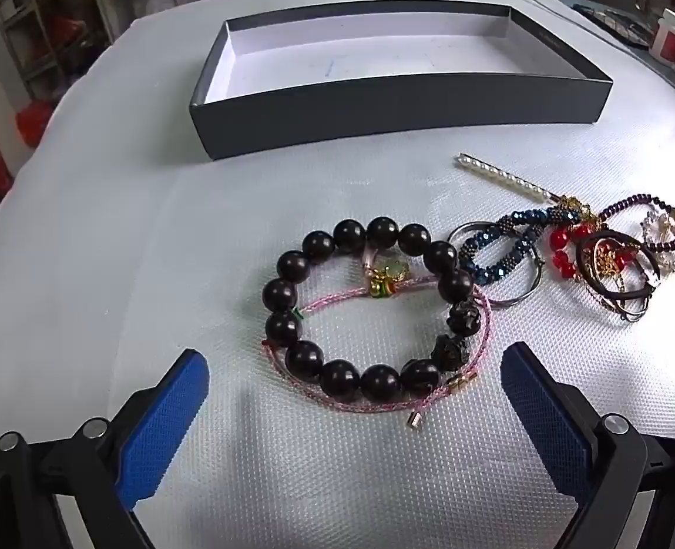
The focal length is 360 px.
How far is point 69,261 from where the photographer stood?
17.9 centimetres

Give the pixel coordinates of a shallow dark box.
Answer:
[402, 107]

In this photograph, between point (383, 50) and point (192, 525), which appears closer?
point (192, 525)

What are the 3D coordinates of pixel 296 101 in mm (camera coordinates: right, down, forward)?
(-23, -96, 184)

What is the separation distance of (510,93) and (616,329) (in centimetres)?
15.7

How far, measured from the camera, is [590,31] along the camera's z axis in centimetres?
34.4

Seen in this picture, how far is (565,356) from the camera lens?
131 mm

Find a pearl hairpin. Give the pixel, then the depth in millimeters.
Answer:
(502,177), 184 millimeters

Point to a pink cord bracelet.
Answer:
[337, 297]

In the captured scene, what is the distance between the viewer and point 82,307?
16.1 centimetres

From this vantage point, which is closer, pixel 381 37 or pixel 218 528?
pixel 218 528

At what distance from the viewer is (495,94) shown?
0.632 ft

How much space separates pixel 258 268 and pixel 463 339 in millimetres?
96

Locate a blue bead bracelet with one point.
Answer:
(496, 248)

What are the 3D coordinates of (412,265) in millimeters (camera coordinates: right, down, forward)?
(34, -4, 161)

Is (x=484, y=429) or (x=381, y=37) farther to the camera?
(x=381, y=37)

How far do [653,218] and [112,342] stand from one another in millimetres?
307

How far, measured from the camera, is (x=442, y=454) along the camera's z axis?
0.117 metres

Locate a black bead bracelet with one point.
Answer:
(290, 332)

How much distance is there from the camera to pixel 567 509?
96mm

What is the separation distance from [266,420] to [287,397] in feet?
0.041

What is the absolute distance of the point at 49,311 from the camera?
161 mm
